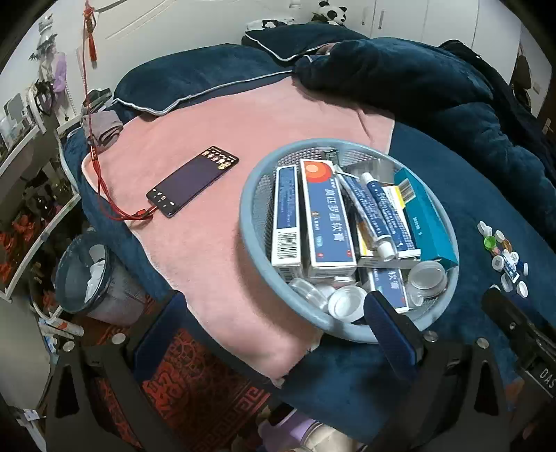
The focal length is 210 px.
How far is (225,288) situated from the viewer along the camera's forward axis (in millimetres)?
245

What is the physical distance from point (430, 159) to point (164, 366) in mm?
1022

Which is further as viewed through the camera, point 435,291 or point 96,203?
point 96,203

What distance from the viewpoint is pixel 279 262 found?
17.3 centimetres

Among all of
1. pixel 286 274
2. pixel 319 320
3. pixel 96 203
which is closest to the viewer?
pixel 319 320

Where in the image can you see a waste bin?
[87,274]

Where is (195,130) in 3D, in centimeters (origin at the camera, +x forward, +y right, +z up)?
(38.5, -17.1, 20.9)

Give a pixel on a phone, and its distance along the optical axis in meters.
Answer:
(192, 180), 0.316 meters

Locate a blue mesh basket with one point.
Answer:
(244, 216)

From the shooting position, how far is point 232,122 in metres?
0.425

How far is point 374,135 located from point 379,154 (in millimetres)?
261

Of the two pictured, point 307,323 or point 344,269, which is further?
point 307,323

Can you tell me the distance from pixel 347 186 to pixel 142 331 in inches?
7.80

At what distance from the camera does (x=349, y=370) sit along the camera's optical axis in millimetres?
186

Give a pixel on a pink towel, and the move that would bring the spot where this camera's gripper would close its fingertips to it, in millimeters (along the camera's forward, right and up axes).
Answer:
(215, 226), offset (152, -84, 43)

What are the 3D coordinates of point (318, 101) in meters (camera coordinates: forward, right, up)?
(0.566, 0.127, 0.404)

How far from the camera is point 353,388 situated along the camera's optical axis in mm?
175

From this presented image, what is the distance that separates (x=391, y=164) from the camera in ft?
0.702

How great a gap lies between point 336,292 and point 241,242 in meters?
0.139

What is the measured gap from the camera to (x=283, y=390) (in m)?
0.207

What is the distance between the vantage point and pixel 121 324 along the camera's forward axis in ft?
1.787
